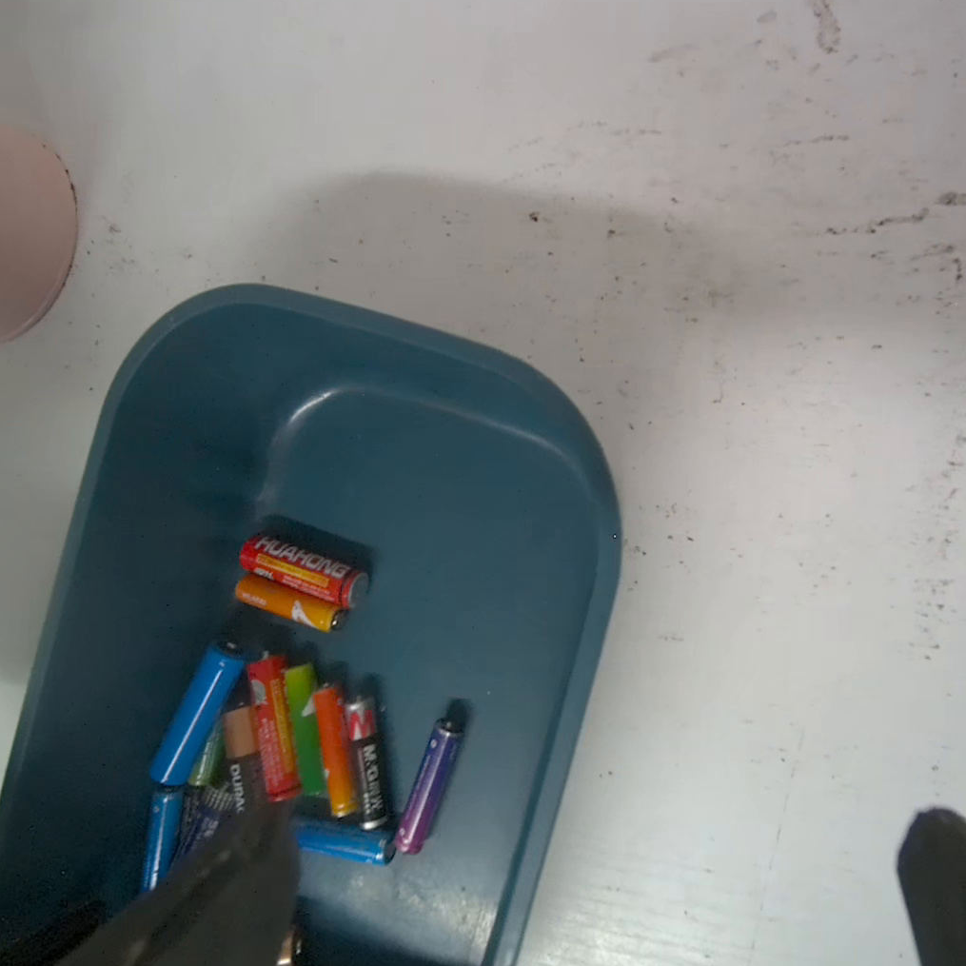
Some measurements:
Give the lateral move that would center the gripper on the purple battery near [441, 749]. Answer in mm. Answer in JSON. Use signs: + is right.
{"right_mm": -50}
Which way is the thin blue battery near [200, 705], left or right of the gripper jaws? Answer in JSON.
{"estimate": "left"}
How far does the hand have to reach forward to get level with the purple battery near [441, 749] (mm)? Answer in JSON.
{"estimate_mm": 100}
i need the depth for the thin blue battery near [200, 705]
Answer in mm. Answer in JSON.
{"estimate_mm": 234}
